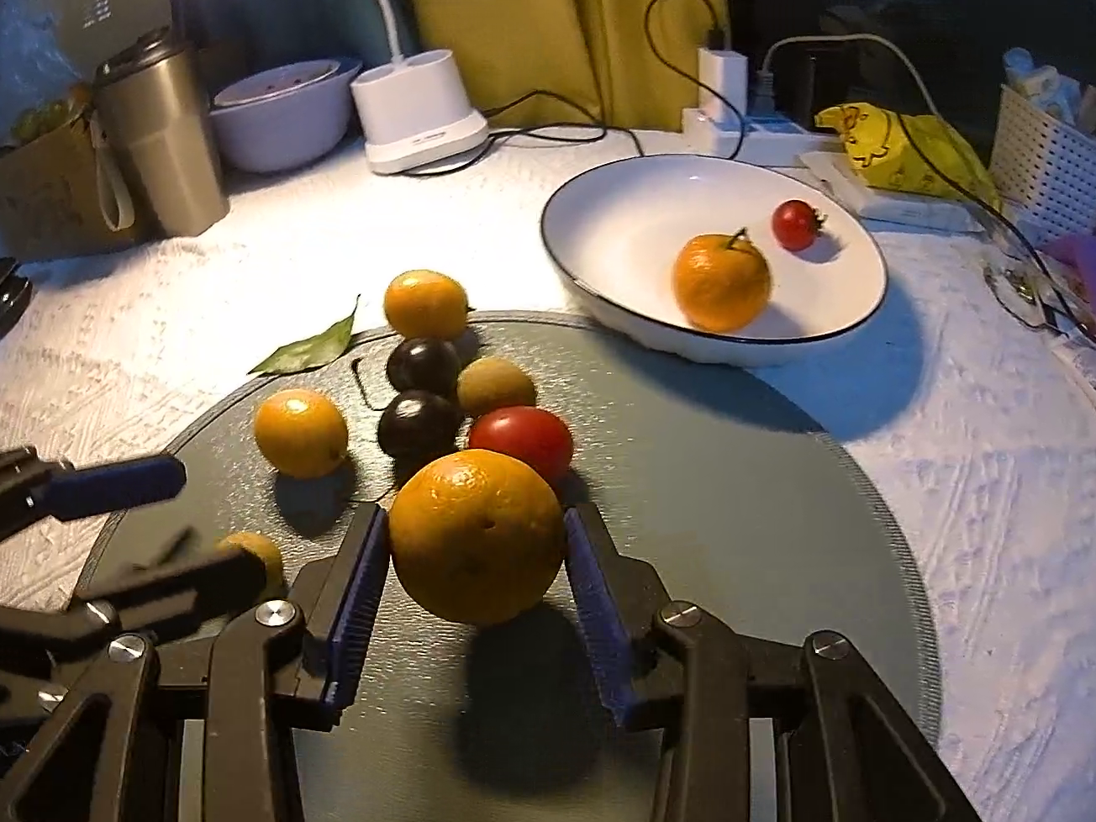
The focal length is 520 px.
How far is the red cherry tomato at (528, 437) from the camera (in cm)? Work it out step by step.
Actual size ~ 3.1 cm
Edge pixels: (481, 417), (572, 456)
Size in pixels = sqrt((572 - 481)**2 + (456 - 417)**2) = 99 px
Depth = focal length * actual size / size in pixels = 520 * 3.1 / 99 = 16.3 cm
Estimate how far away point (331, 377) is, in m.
0.226
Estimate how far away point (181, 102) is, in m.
0.293
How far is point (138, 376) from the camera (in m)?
0.249
